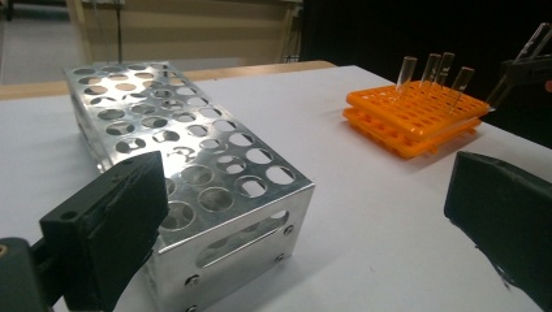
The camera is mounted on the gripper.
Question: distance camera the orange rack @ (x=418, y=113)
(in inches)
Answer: Its depth is about 15.3 inches.

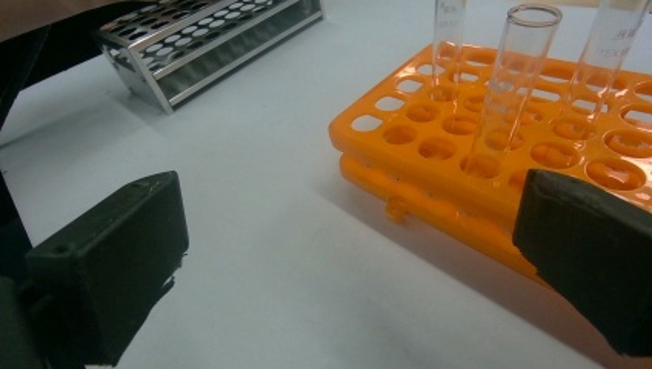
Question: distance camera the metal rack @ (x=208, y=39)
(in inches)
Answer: Its depth is about 13.6 inches.

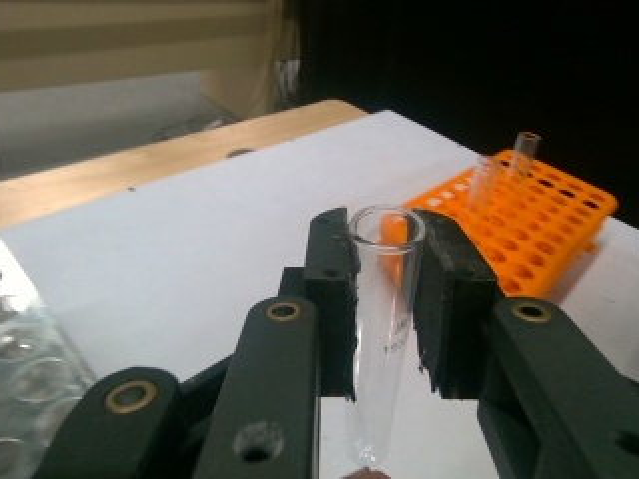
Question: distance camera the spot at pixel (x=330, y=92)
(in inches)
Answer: Its depth is about 59.2 inches.

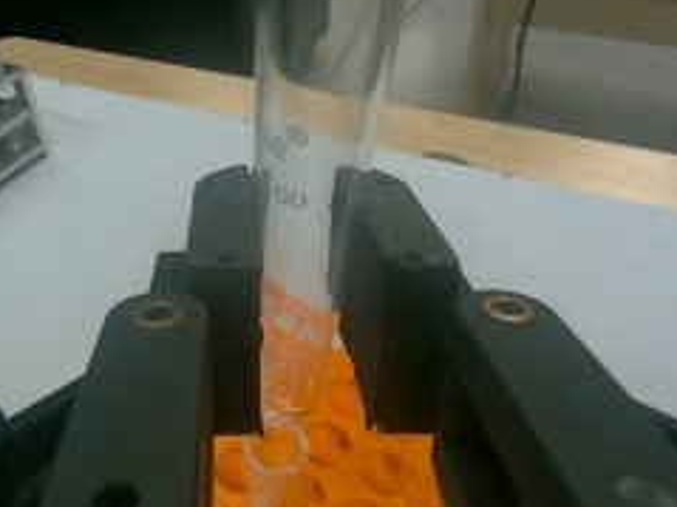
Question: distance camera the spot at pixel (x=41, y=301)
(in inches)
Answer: Its depth is about 13.2 inches.

